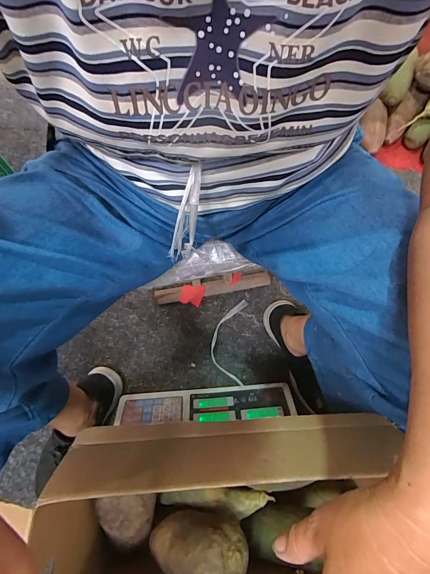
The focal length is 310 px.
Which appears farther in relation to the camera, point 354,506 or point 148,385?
point 148,385

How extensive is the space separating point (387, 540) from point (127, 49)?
0.295 m

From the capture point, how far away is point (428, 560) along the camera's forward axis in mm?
140

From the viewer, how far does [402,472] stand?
156mm

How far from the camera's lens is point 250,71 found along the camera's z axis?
0.195m

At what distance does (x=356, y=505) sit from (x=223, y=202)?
0.893 ft

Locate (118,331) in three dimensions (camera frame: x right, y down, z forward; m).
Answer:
(-0.206, 0.095, 0.661)

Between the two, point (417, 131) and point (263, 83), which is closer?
point (263, 83)

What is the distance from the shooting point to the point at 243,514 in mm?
389

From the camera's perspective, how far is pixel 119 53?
0.182 metres

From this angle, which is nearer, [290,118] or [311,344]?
[290,118]

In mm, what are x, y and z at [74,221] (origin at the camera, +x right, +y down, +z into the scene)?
(-143, -66, 316)

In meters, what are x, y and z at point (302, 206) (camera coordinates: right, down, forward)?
(0.098, -0.090, 0.347)

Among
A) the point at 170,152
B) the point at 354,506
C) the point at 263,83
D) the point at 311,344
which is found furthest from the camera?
the point at 311,344

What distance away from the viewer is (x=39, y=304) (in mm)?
292

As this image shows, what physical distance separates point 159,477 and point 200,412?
305mm

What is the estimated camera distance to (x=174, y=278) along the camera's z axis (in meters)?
0.506

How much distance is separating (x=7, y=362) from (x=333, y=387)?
382 mm

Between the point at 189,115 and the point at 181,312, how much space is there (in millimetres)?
476

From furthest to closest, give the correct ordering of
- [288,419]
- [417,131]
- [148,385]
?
[417,131]
[148,385]
[288,419]

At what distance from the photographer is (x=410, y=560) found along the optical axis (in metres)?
0.143

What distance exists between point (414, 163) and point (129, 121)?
0.796 m

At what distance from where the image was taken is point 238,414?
563 millimetres
